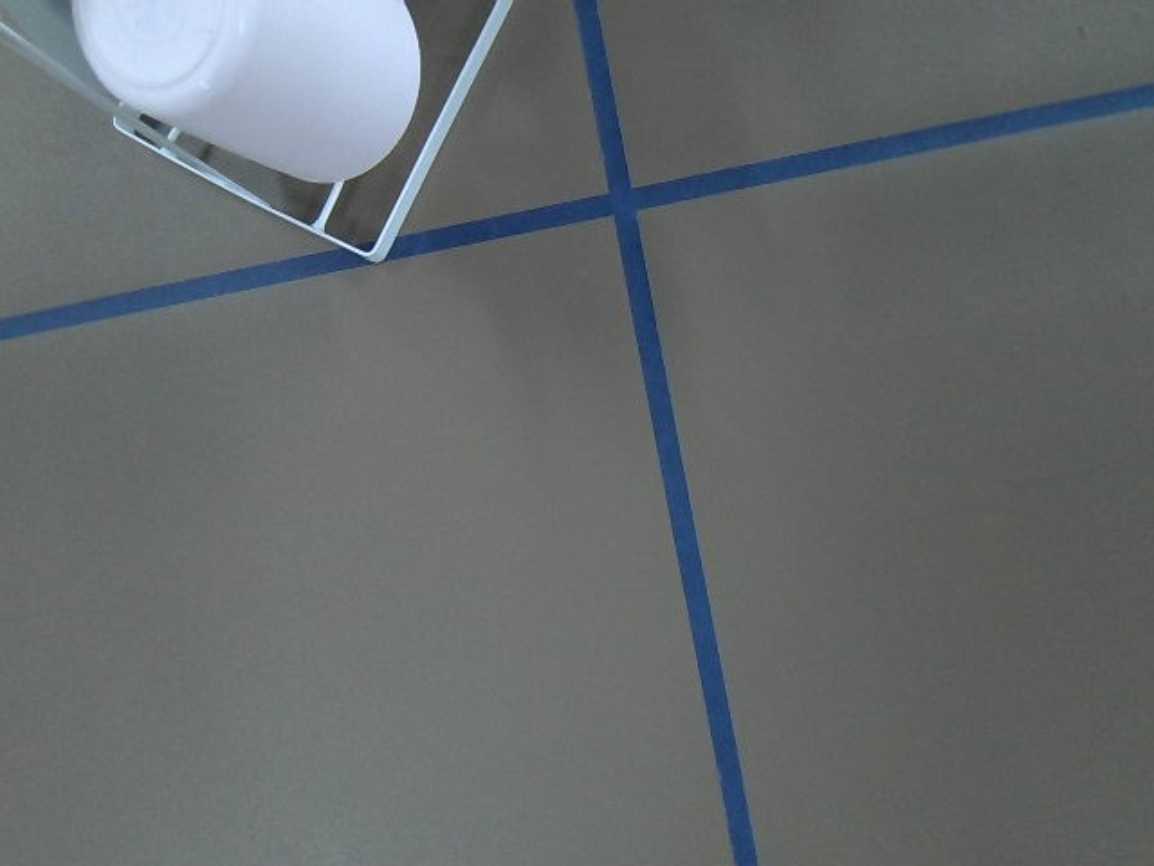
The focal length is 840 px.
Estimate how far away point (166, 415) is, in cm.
38.5
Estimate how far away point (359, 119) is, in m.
0.27
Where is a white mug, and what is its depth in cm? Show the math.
Position in the image: (302, 85)
Edges: (110, 91), (417, 91)
Size in pixels = 417 − 110 = 307 px
Physical size ≈ 9.4 cm
Distance = focal length × physical size / size in pixels = 840 × 9.4 / 307 = 25.7 cm
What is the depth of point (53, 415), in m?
0.39
